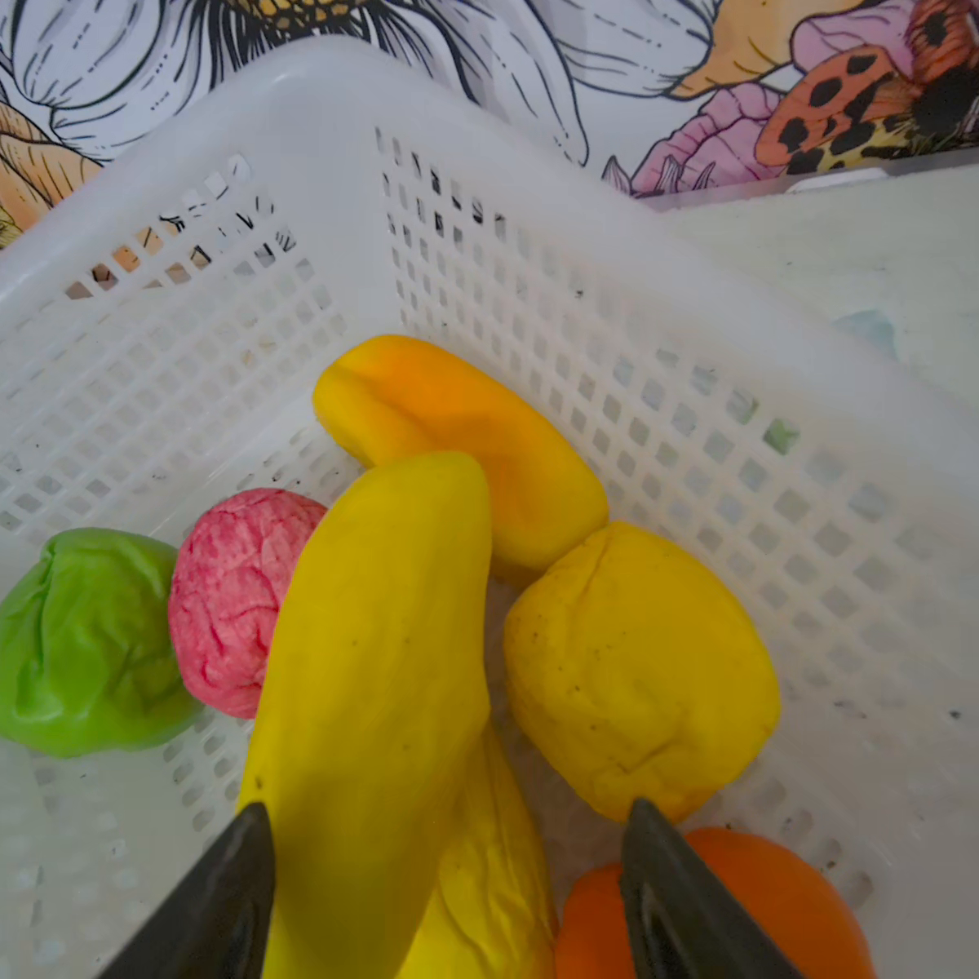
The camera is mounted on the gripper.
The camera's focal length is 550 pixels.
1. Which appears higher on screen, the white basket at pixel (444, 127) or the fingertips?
the white basket at pixel (444, 127)
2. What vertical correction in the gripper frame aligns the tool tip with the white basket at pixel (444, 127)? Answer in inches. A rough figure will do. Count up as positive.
4
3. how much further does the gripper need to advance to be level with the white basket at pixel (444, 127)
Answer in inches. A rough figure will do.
5
